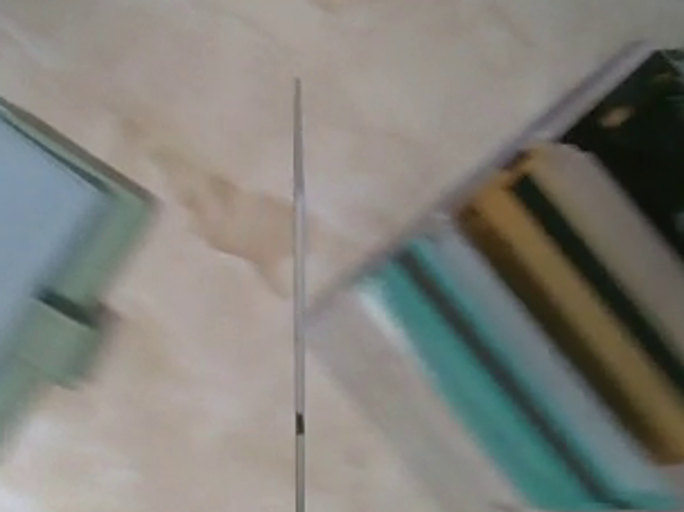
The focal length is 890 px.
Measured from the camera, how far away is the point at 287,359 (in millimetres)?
284

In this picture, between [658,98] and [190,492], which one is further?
[190,492]

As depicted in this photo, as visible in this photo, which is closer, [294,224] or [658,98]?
[658,98]

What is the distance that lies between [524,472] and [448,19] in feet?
0.476

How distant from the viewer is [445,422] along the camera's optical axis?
0.279 m

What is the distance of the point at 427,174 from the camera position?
0.946 feet

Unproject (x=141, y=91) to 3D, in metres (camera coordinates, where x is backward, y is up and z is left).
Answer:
(-0.293, 0.054, 0.067)

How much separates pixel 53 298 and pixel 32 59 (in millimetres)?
81

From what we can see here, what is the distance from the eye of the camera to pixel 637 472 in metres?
0.224

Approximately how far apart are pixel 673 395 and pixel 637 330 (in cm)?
2.0

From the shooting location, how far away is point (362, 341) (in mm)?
282

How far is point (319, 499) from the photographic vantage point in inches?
11.03

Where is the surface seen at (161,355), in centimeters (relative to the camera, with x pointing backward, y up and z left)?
(-28.5, -3.2, 5.9)

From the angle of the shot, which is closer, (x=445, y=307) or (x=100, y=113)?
(x=445, y=307)

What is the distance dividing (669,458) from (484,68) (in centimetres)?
13.4

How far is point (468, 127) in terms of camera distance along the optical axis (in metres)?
0.290

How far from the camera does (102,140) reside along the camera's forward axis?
0.291 meters

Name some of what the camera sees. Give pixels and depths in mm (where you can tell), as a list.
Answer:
- clear stand (635, 321)
- tan-gold card (567, 301): 234 mm
- teal card (477, 368): 238 mm
